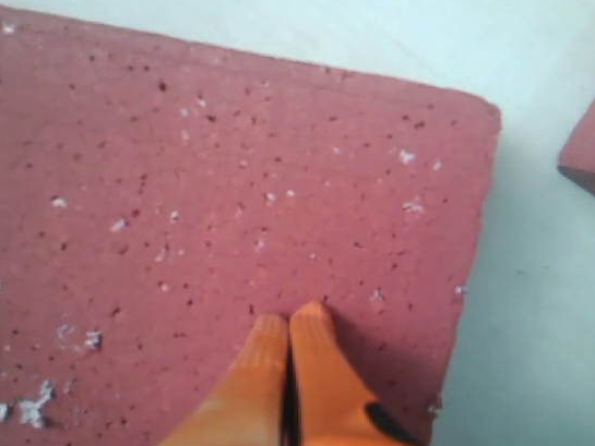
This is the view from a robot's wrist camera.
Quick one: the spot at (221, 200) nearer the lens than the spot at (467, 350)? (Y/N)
Y
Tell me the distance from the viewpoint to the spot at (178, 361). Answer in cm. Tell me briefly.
It's about 12.5 cm away.
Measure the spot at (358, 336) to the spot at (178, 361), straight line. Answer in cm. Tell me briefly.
~4.2 cm
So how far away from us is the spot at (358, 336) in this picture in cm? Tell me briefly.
Roughly 12.5 cm.
